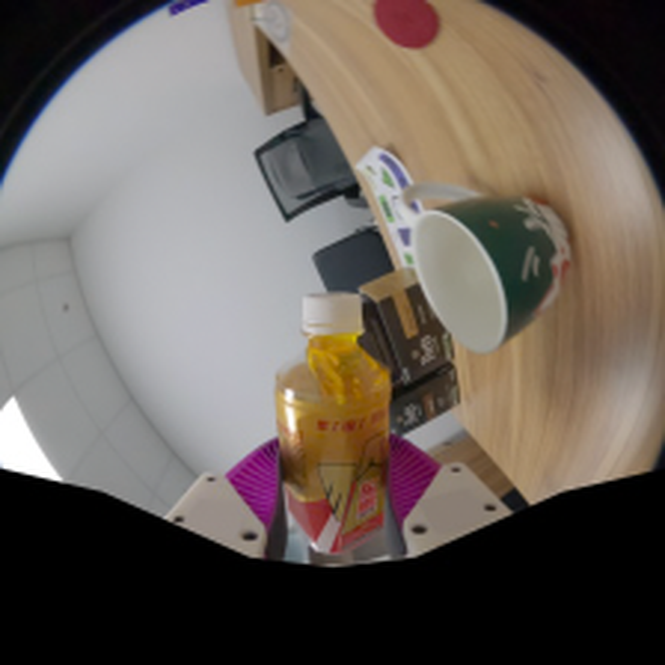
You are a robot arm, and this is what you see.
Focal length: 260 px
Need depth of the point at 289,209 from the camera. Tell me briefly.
1.08 meters or so.
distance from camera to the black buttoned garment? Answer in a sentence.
No black buttoned garment in view, so I can't say.
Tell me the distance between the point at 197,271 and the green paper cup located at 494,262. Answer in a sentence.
I'd say 1.57 meters.
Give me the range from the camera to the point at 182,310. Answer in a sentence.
The point at 182,310 sits about 1.40 meters away.
